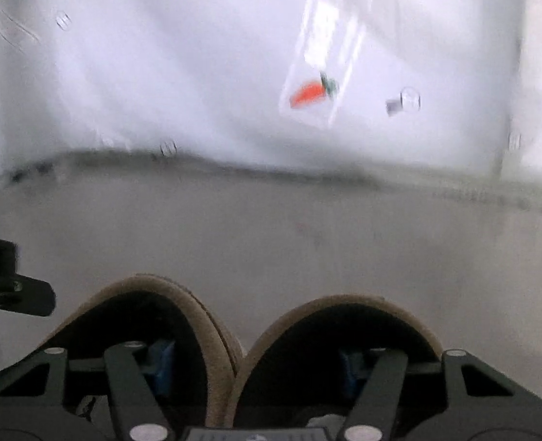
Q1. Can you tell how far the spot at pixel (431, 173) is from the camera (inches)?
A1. I'd say 22.0 inches.

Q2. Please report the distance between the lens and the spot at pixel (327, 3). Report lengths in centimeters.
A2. Looks like 44.3 centimeters.

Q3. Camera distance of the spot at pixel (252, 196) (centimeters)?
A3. It's 51.6 centimeters away.

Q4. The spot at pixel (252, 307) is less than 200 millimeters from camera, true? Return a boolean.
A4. false

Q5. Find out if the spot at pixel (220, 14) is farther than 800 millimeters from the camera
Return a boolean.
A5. false

